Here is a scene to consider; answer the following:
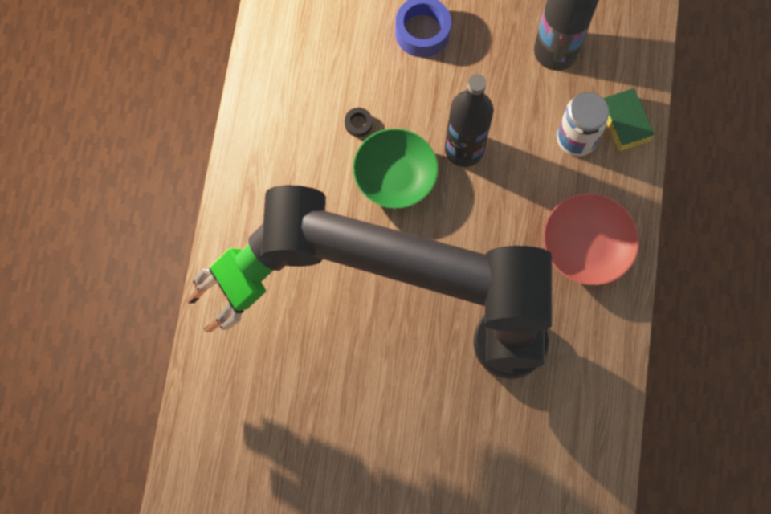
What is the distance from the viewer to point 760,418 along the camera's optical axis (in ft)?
10.004

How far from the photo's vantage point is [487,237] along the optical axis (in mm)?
2234

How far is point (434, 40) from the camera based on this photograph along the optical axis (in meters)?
2.291

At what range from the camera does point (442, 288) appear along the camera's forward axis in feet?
6.016

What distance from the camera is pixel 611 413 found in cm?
214.5

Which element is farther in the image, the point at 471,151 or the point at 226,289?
the point at 471,151

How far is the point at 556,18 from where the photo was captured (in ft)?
7.030

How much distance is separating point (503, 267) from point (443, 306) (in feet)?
1.417

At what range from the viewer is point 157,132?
3250 millimetres

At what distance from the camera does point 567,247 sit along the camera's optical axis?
2.225 metres

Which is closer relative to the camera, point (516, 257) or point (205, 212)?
point (516, 257)

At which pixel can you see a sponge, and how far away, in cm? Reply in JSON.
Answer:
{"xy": [628, 120], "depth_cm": 226.1}

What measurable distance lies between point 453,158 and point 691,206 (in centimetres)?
117.8

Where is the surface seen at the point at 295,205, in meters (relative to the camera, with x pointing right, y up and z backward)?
(-0.143, 0.083, -1.932)

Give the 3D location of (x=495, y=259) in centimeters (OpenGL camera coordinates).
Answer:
(16.3, -0.3, -179.2)

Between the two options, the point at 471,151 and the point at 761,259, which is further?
the point at 761,259

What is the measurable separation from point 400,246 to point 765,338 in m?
1.591

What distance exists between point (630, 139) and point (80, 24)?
1748mm
